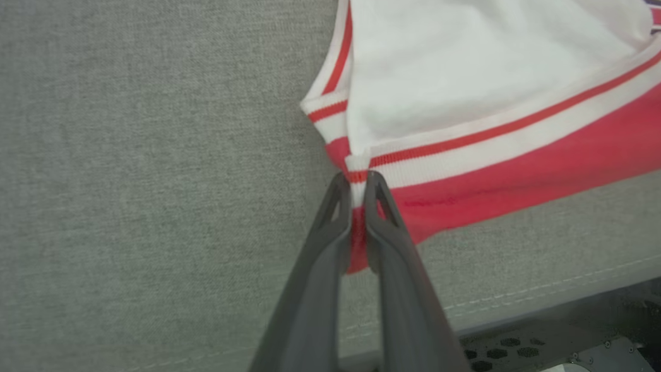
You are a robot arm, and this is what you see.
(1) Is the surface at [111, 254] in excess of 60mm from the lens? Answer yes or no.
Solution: Yes
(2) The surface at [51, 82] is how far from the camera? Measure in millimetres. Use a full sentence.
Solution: The distance from the camera to the surface at [51, 82] comes out to 121mm.
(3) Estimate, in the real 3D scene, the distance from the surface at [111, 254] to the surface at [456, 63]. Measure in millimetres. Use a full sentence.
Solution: distance from the surface at [111, 254] to the surface at [456, 63] is roughly 162mm
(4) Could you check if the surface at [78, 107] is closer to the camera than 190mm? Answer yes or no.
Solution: Yes
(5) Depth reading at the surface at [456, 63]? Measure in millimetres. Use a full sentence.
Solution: The surface at [456, 63] sits 126mm from the camera.
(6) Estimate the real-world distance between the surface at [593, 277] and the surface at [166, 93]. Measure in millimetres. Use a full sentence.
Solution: The segment joining the surface at [593, 277] and the surface at [166, 93] has a length of 206mm.
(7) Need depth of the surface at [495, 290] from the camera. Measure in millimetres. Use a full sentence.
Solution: Measured from the camera, the surface at [495, 290] is 138mm away.
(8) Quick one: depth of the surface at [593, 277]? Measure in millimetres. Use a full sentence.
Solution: Seen from the camera, the surface at [593, 277] lies at a depth of 138mm.
